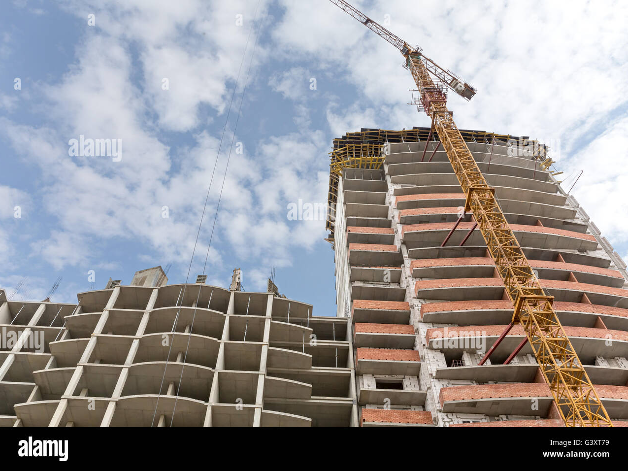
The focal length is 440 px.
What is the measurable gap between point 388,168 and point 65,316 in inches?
1473

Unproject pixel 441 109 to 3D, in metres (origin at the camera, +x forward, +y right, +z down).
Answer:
(56.38, 16.39, -16.17)

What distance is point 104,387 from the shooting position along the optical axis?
31.4 metres

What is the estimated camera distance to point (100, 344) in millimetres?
32995

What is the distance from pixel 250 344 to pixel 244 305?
5564mm

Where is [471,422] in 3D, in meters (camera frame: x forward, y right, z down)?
(27.88, 9.98, 11.87)

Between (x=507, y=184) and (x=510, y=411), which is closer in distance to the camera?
(x=510, y=411)

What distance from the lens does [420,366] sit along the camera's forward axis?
33.0 m

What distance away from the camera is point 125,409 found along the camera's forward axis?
92.9ft

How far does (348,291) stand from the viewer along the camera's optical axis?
140 feet

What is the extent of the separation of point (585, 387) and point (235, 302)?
26.3m

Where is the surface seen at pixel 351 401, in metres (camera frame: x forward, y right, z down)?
(31.67, 2.74, 11.96)

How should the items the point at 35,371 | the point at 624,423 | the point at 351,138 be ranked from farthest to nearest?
the point at 351,138 → the point at 35,371 → the point at 624,423

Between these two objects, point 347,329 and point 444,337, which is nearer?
point 444,337

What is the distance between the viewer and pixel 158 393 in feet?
101

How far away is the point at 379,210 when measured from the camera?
163 feet

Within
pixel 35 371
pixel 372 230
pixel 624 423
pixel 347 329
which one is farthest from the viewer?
pixel 372 230

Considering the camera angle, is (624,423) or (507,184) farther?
(507,184)

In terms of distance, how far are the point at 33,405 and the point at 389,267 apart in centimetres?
3013

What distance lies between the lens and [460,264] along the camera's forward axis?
38.7 metres

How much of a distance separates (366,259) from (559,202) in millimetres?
23968

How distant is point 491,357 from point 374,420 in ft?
34.9

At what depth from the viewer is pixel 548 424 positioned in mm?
26334
